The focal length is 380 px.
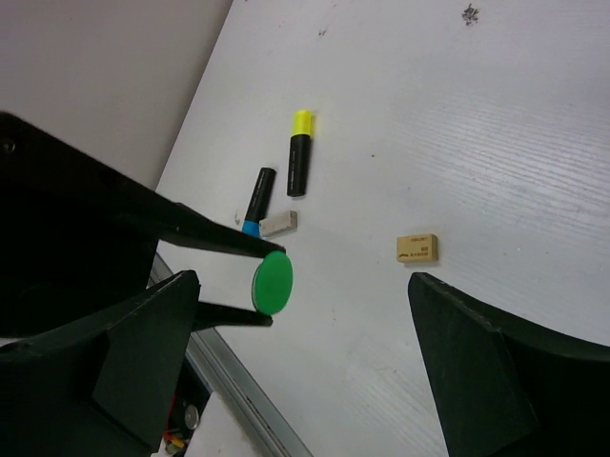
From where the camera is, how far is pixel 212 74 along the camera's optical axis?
0.667 m

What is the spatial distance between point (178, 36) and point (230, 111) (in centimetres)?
20.1

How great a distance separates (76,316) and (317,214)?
0.301m

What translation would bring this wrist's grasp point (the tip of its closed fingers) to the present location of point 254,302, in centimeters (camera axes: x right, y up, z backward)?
(-2.0, -1.1, -1.1)

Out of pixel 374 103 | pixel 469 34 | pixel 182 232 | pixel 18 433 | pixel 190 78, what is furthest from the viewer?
pixel 190 78

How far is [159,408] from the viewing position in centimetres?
11.1

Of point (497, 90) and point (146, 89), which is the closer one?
point (497, 90)

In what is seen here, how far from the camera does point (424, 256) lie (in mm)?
310

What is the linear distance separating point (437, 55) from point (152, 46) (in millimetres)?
504

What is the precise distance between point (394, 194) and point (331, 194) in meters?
0.078

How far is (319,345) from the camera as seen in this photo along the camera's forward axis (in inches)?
14.88

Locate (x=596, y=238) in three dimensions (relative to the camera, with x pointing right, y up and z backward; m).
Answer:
(0.193, -0.008, -0.244)

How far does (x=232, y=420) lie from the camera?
44.1cm

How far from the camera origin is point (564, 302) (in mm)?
248

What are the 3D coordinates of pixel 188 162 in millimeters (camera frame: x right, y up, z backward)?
(-199, 113, -658)

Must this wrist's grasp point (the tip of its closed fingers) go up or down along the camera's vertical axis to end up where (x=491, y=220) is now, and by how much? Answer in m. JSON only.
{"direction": "up", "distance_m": 0.026}

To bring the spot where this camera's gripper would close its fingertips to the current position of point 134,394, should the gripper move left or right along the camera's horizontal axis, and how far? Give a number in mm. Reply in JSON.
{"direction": "left", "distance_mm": 43}

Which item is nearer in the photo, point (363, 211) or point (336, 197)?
point (363, 211)

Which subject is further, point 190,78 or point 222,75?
point 190,78

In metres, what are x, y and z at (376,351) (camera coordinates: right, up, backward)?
(0.066, -0.112, -0.335)

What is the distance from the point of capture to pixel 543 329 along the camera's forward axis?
3.41 inches

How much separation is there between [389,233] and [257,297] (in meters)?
0.218

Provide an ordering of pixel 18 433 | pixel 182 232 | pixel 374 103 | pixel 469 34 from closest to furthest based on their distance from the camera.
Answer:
pixel 18 433 < pixel 182 232 < pixel 469 34 < pixel 374 103

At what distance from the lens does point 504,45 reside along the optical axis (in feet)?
1.029

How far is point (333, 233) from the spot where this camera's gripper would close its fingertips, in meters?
0.250

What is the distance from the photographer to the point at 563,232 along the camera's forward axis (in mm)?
257
